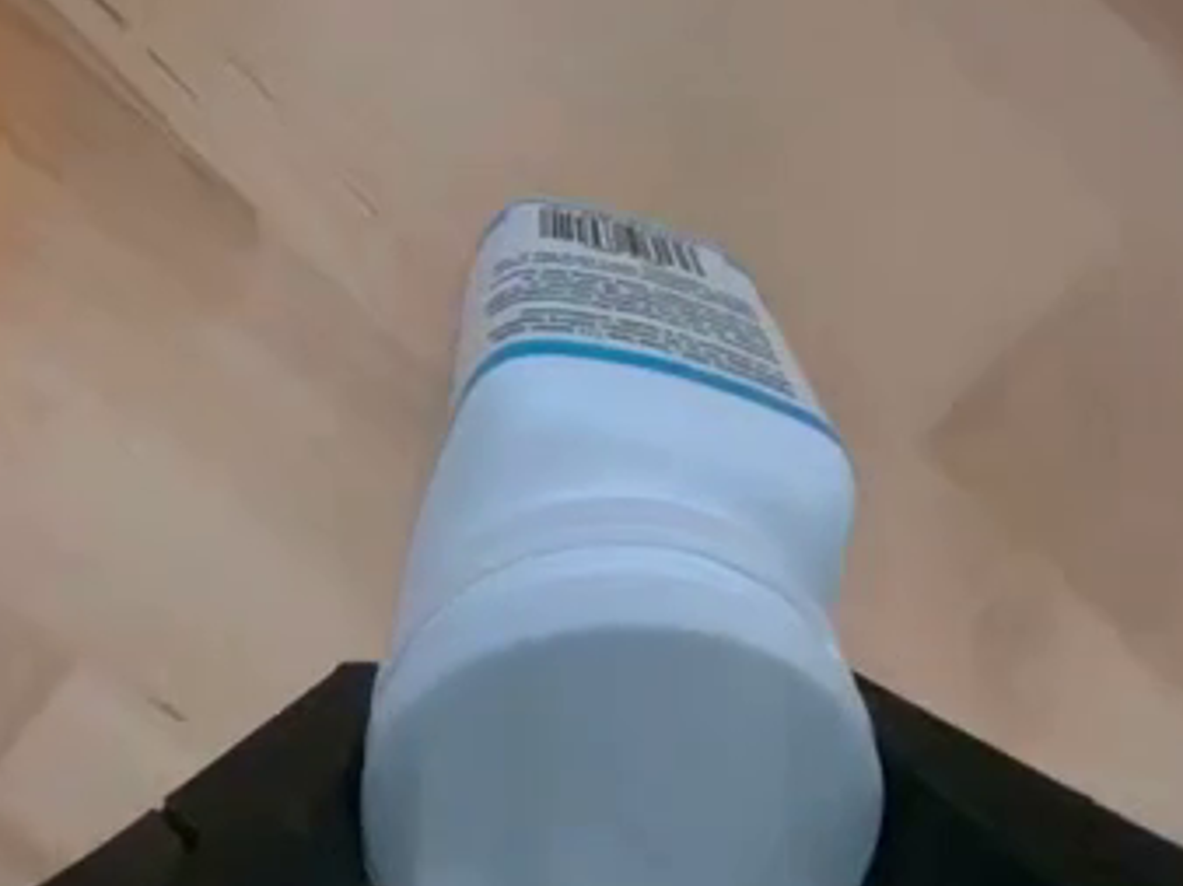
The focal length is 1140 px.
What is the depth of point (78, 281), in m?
0.20
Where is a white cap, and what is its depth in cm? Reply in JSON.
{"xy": [624, 789], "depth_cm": 7.9}
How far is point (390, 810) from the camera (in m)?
0.08
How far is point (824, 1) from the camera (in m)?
0.18
